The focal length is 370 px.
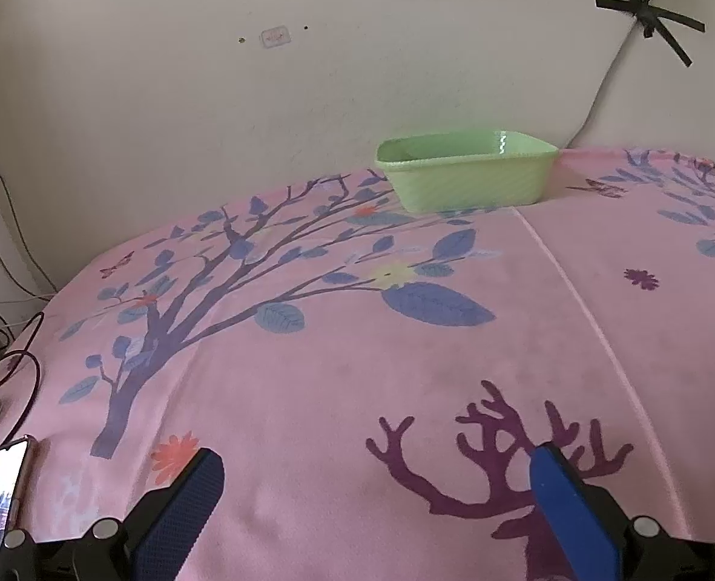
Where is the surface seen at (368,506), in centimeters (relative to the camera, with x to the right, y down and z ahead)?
(0.4, 8.1, 12.4)

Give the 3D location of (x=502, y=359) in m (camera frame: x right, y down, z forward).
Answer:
(0.072, 0.033, 0.172)

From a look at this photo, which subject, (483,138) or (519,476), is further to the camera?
(483,138)

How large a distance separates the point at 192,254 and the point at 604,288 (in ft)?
1.285

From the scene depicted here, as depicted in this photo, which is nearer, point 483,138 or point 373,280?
point 373,280

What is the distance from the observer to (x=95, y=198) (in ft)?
1.550

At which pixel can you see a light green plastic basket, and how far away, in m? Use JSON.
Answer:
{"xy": [465, 170], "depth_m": 0.303}

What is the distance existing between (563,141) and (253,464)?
0.526 m

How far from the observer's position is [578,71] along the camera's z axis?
374 mm

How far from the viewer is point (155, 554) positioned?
59mm

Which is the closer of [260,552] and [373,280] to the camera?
[260,552]

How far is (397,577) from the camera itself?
0.098 metres

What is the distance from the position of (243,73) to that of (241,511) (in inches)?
18.33

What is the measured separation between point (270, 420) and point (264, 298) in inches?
4.56

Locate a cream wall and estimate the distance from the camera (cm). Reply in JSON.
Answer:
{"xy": [250, 85], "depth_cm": 40.8}

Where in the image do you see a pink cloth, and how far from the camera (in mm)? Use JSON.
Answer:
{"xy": [347, 370], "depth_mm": 188}

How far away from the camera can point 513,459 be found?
126 millimetres

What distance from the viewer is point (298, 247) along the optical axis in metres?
0.329

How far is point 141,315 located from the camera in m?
0.296

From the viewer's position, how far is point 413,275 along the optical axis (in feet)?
0.823
